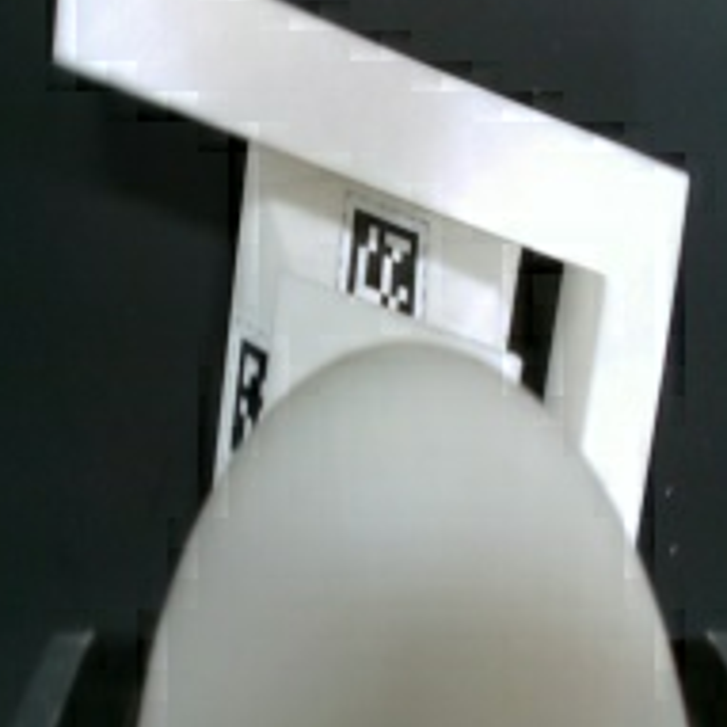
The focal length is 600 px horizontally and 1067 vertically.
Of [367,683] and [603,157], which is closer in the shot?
[367,683]

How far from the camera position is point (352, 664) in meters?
0.065

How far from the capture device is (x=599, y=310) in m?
0.171

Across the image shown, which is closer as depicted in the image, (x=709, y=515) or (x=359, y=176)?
(x=359, y=176)

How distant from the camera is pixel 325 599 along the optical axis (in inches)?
2.62

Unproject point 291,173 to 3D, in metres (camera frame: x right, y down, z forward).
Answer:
(-0.021, -0.031, 0.175)

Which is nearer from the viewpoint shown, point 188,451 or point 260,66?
point 260,66

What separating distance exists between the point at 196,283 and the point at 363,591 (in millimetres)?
135

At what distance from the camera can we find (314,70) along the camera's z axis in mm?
155

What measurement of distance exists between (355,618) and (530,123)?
4.64 inches

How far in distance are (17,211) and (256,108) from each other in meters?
0.083

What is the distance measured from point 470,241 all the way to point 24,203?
13.5cm

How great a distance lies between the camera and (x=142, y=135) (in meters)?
0.183

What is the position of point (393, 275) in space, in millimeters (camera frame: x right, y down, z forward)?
(9, -14, 175)

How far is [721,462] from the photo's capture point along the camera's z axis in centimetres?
20.6

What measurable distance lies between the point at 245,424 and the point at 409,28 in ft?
0.278

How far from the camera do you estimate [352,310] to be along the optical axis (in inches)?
5.13

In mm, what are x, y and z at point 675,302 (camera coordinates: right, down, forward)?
(103, -11, 200)

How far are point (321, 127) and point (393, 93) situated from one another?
0.77 inches

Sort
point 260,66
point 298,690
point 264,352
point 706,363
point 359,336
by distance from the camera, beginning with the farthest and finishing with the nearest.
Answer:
point 706,363
point 264,352
point 260,66
point 359,336
point 298,690

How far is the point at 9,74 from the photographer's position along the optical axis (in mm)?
178

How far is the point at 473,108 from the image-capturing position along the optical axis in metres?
0.159

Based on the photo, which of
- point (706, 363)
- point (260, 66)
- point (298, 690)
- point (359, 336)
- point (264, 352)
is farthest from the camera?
point (706, 363)
